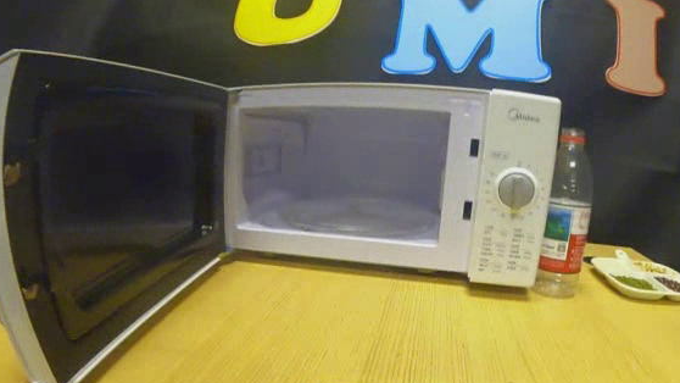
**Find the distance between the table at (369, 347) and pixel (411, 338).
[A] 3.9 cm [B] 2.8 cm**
A

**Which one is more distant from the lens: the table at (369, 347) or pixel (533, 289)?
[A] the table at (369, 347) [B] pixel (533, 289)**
B

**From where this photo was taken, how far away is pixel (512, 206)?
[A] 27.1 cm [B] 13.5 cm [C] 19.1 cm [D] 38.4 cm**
D

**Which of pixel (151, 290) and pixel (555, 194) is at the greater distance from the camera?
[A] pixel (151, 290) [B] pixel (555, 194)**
B

